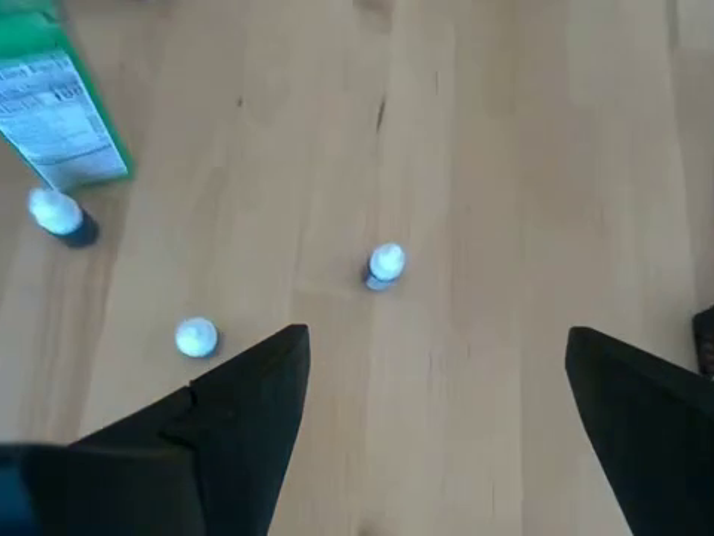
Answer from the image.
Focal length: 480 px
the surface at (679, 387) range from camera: 7 centimetres
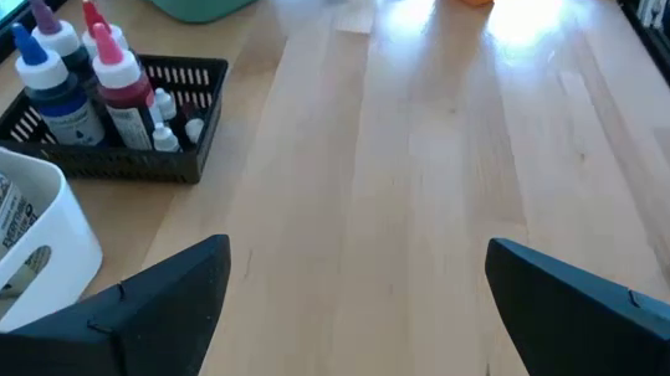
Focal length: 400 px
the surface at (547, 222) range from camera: 33 centimetres
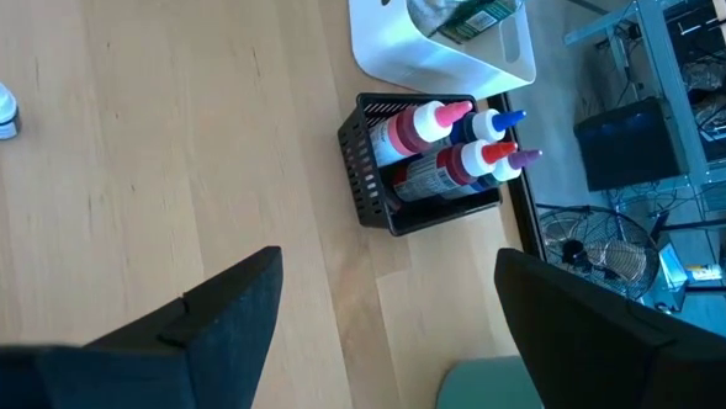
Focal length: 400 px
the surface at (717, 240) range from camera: 306 centimetres
